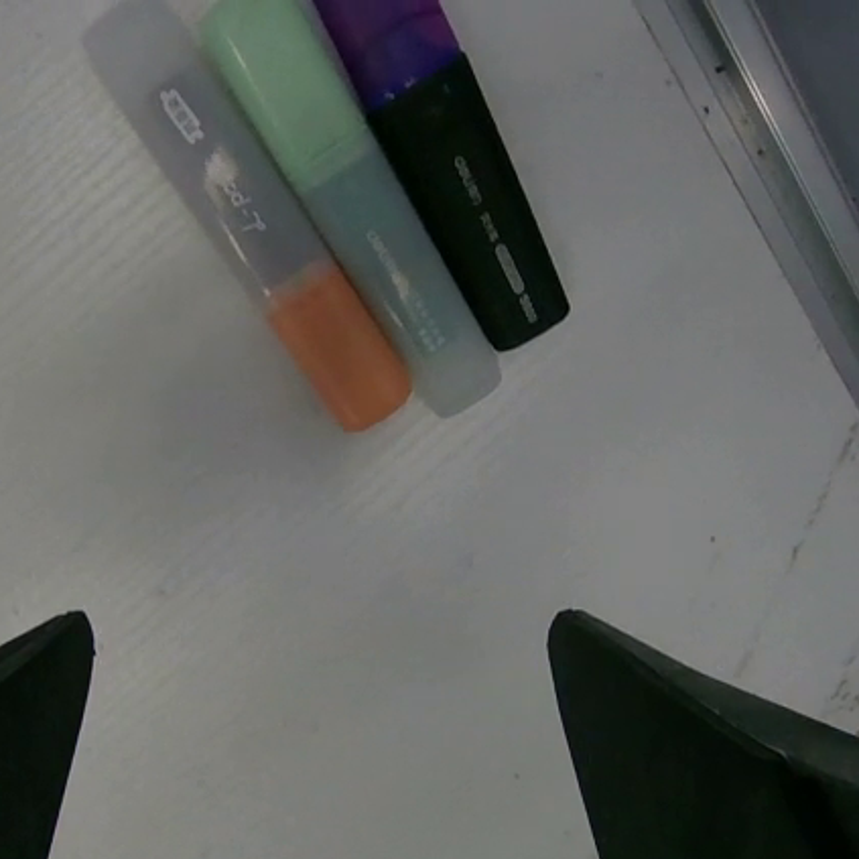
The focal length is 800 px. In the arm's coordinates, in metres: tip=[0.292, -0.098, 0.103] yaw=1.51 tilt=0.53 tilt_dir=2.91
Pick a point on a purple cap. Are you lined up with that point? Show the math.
Purple cap: pixel (394, 41)
Spot straight below the gripper: (291, 451)
Gap right in the image ~ 0.025 m
Gap up in the image ~ 0.106 m
Image right, in the arm's axes = (cos(yaw), sin(yaw)) = (cos(1.51), sin(1.51)) = (0.061, 0.998)
Image up, in the arm's axes = (-sin(yaw), cos(yaw)) = (-0.998, 0.061)
Move = gap right * image right + gap up * image up = 0.025 * (0.061, 0.998) + 0.106 * (-0.998, 0.061) = (-0.104, 0.031) m
Target = tip + move = (0.292, -0.098) + (-0.104, 0.031) = (0.188, -0.067) m
Distance to move = sqrt((-0.104)**2 + 0.031**2) = 0.109 m
Lined up (within 0.02 m)? 0.109 >= 0.02, so no
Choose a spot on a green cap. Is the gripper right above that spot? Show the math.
Green cap: pixel (267, 51)
Spot straight below the gripper: (291, 451)
Gap right in the image ~ -0.005 m
Gap up in the image ~ 0.103 m
Image right, in the arm's axes = (cos(yaw), sin(yaw)) = (cos(1.51), sin(1.51)) = (0.061, 0.998)
Image up, in the arm's axes = (-sin(yaw), cos(yaw)) = (-0.998, 0.061)
Move = gap right * image right + gap up * image up = -0.005 * (0.061, 0.998) + 0.103 * (-0.998, 0.061) = (-0.103, 0.001) m
Target = tip + move = (0.292, -0.098) + (-0.103, 0.001) = (0.189, -0.097) m
Distance to move = sqrt((-0.103)**2 + 0.001**2) = 0.103 m
Lined up (within 0.02 m)? 0.103 >= 0.02, so no
